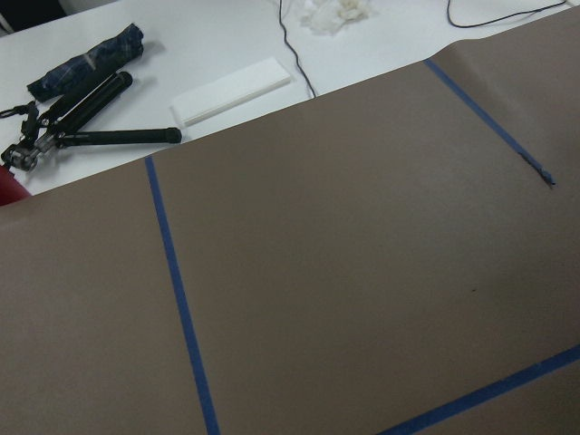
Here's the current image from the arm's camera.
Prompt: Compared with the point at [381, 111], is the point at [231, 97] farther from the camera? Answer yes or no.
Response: Yes.

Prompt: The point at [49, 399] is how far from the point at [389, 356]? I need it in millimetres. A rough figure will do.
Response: Approximately 297 millimeters.

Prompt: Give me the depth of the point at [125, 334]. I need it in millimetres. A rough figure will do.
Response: 390 millimeters from the camera.

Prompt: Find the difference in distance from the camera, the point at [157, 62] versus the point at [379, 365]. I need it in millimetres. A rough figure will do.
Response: 384 millimeters farther.

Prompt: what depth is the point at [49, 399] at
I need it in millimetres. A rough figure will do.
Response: Its depth is about 367 millimeters.

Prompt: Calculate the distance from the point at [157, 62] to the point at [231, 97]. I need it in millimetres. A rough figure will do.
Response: That's roughly 177 millimeters.

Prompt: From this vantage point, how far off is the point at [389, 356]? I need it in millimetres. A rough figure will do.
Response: Roughly 357 millimeters.

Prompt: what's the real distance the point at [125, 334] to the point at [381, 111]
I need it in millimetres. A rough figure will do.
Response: I get 365 millimeters.

